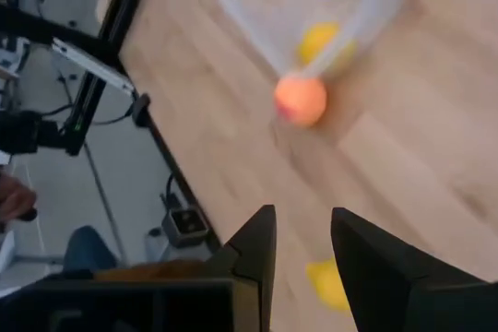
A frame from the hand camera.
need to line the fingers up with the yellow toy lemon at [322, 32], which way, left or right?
Right.
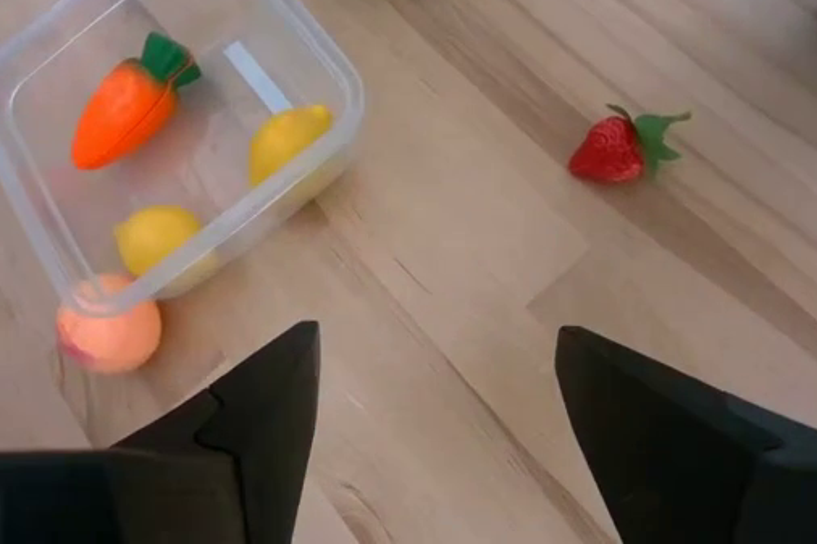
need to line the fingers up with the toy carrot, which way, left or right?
Left.
